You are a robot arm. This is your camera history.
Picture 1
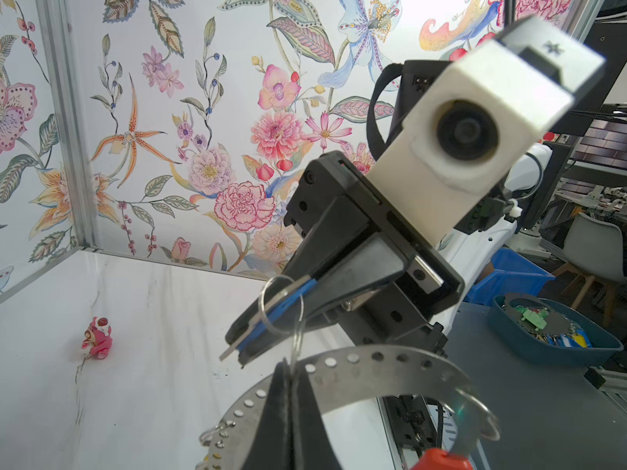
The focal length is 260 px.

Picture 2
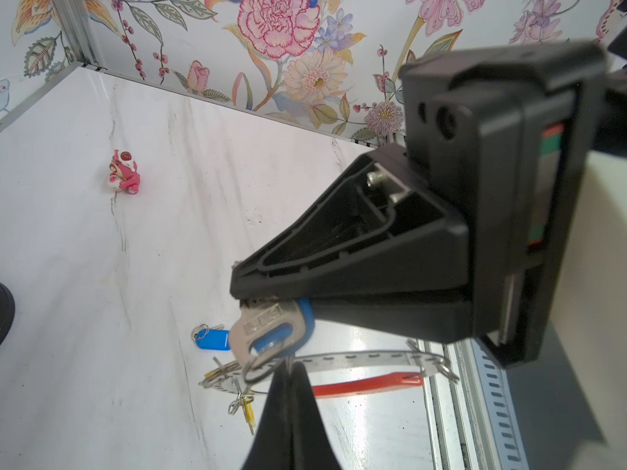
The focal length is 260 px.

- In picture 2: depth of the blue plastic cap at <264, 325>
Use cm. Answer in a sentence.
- The blue plastic cap at <264, 325> sits about 8.8 centimeters away.
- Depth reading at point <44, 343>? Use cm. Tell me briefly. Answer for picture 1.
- About 40.3 centimeters.
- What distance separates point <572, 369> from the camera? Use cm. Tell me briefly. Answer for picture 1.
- Maybe 66.0 centimeters.
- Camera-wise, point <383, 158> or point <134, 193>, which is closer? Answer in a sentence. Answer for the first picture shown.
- Pretty sure it's point <383, 158>.
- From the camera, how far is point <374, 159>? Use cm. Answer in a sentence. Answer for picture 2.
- The camera is 11.0 centimeters from point <374, 159>.
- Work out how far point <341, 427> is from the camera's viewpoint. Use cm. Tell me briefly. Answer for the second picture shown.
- Depth: 32.0 centimeters.
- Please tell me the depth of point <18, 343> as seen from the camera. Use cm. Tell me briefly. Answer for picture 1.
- About 39.4 centimeters from the camera.
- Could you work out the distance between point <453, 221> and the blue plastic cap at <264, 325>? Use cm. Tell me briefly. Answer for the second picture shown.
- Around 6.3 centimeters, point to point.
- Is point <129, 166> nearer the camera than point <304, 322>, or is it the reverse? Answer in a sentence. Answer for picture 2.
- Pretty sure it's point <304, 322>.
